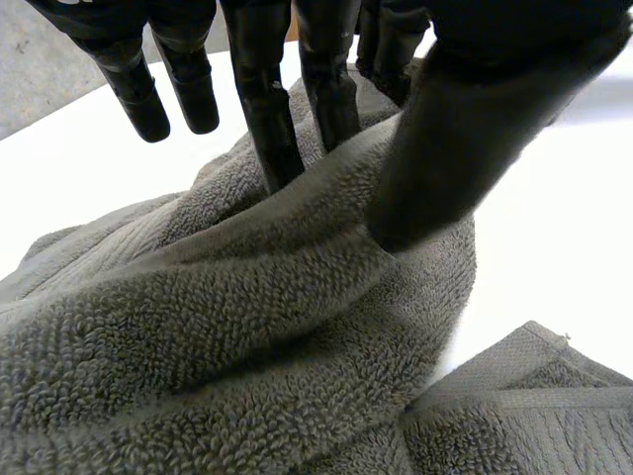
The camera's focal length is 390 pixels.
### distance from camera to pixel [24, 99]?
26.0 in

### I need to know which is nearer the camera, pixel [266, 95] or pixel [33, 30].
pixel [266, 95]

### What depth would a depth sensor at the camera report for pixel [3, 122]?
24.9 in

### Say whether pixel [539, 377] sits closer to the lens than pixel [24, 127] does.
yes

